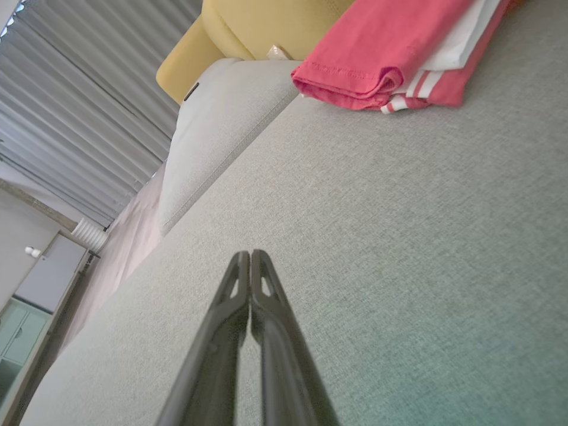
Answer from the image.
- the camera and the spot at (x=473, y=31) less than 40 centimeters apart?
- Yes
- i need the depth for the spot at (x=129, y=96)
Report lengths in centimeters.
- Maybe 329.6 centimeters.
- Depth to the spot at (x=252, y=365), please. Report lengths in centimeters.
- 17.3 centimeters or so.
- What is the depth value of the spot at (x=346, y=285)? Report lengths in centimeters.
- It's about 17.3 centimeters away.
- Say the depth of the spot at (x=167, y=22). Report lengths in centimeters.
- Roughly 310.5 centimeters from the viewpoint.
